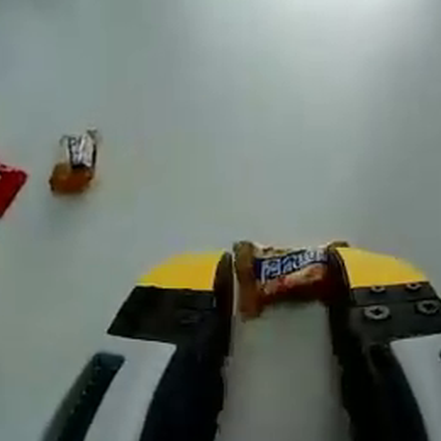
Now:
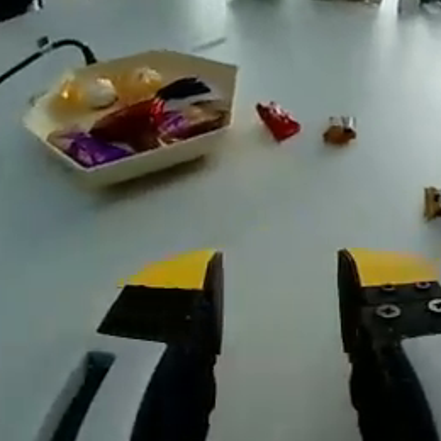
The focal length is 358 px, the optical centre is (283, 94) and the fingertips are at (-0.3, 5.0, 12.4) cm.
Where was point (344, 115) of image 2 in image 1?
[74, 137]
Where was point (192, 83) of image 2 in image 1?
out of view
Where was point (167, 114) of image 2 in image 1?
out of view
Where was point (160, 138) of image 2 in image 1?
out of view
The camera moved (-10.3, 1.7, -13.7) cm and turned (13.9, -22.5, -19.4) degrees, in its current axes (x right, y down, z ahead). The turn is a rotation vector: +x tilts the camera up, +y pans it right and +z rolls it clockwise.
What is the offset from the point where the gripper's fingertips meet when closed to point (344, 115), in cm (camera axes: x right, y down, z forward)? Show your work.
Same point in image 1: (74, 137)
Lens distortion: too large to triangulate
Depth ≈ 34.7 cm
Right of the camera = (x - centre x) × depth / focal length = (344 - 283) × 34.7 / 358 = 5.9 cm
Down from the camera = (y - centre y) × depth / focal length = (115 - 94) × 34.7 / 358 = 2.0 cm
Offset = (right, down, depth) - fingertips = (5.9, 2.0, 34.7) - (-0.3, 5.0, 12.4) = (6.2, -3.0, 22.3) cm
Would the fingertips close on that exact spot? no
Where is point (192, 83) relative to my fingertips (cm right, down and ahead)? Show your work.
Same point in image 1: out of view, so can't triangulate
Depth ≈ 33.8 cm
Right of the camera ≈ -8.8 cm
Down from the camera ≈ -1.0 cm
Offset = (right, down, depth) - fingertips = (-8.8, -1.0, 33.8) - (-0.3, 5.0, 12.4) = (-8.5, -6.0, 21.4) cm
Would the fingertips close on that exact spot? no
